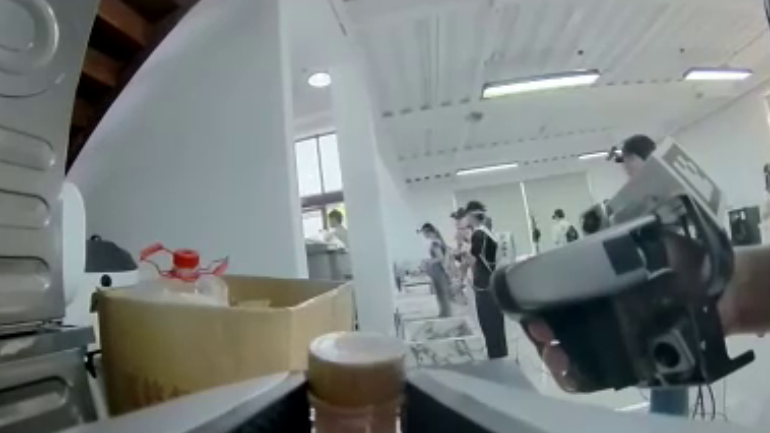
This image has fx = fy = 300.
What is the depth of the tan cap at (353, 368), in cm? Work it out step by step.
Real span: about 3.2 cm
Edge pixels: (309, 368), (403, 368)
Span in pixels = 403 - 309 = 94 px
Depth = focal length * real span / span in pixels = 300 * 3.2 / 94 = 10.2 cm
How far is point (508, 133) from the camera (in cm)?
447.2
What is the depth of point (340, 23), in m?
1.720
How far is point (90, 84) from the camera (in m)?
1.180
